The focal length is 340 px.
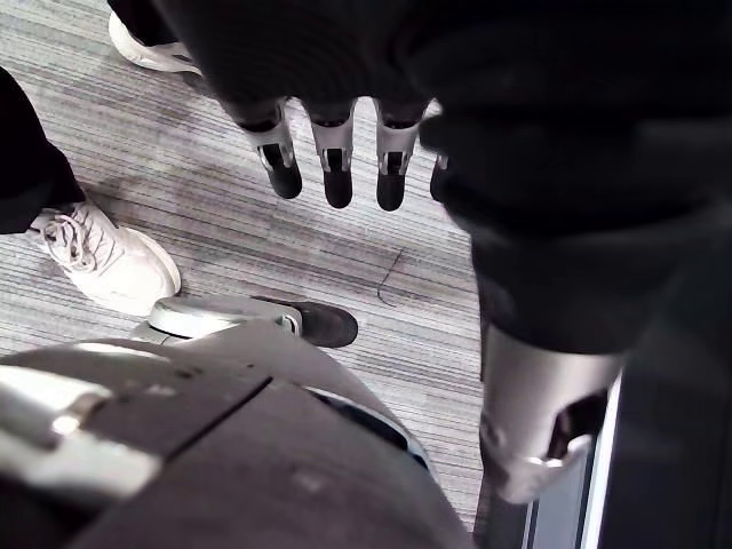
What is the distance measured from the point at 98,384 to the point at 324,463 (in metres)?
0.057

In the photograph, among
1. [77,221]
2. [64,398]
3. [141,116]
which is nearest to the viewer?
[64,398]

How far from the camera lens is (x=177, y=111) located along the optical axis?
552mm

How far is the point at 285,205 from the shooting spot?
57.2cm

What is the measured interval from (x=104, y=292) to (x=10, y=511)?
535 mm

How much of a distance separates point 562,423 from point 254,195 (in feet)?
1.867

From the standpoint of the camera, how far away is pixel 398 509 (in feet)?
0.255

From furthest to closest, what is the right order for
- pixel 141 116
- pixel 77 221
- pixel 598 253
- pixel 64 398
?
pixel 141 116 → pixel 77 221 → pixel 64 398 → pixel 598 253

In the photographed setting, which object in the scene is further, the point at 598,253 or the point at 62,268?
the point at 62,268

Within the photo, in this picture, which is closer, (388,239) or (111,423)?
(111,423)

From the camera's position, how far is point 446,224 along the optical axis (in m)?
0.633

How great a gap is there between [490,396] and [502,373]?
11 mm

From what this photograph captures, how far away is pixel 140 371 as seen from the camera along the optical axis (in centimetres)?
9.4

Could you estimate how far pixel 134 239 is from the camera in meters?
0.502

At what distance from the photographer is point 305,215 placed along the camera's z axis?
22.76 inches

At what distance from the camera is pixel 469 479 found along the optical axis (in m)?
0.577

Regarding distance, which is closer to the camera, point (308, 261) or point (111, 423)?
point (111, 423)

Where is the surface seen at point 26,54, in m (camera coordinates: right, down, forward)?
(-0.535, -0.354, 0.514)

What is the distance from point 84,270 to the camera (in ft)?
1.529

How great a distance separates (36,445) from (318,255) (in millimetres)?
518

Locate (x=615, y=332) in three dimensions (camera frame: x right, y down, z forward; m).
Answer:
(0.045, 0.009, 0.066)

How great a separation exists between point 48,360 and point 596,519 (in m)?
0.607

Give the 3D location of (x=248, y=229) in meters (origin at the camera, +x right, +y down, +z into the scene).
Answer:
(-0.204, -0.090, 0.555)
